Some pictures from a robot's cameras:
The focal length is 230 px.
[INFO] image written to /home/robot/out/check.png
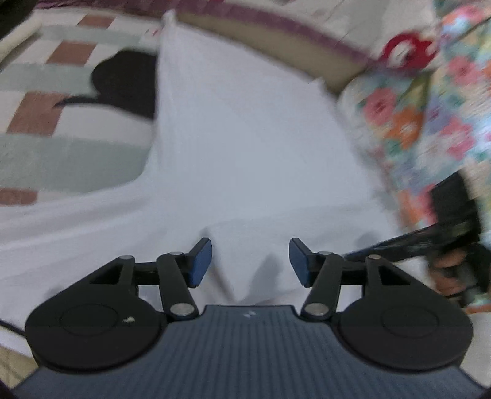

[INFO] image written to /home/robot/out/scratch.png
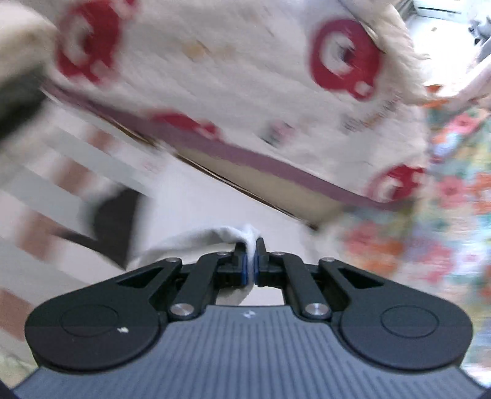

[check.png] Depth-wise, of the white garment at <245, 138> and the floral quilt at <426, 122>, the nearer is the white garment.
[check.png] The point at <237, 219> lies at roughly 0.252 m from the camera.
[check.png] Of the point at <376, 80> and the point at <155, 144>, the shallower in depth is the point at <155, 144>.
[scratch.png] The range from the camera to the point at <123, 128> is 0.493 m.
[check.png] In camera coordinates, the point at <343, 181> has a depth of 0.438 m.
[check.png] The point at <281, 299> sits 0.230 m from the camera.
